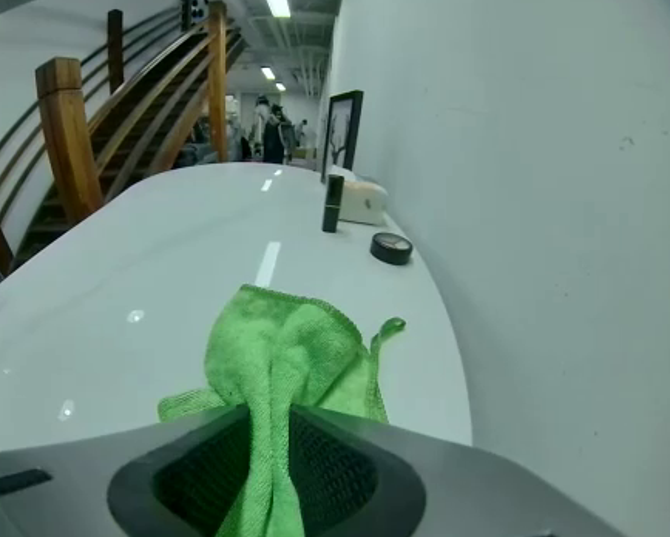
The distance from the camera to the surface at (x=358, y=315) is 188 millimetres.
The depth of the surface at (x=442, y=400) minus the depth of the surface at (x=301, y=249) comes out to -130 millimetres.
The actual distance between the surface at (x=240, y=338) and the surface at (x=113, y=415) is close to 89 millimetres.
